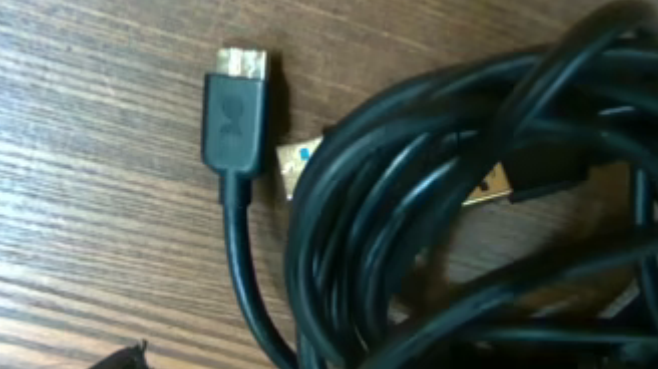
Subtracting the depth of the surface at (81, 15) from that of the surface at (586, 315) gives 1.4 in.
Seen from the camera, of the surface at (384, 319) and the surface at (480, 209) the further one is the surface at (480, 209).
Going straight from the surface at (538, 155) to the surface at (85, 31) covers 4.1 in.
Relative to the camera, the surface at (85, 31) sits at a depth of 5.6 in.
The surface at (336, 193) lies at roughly 5.1 in from the camera.
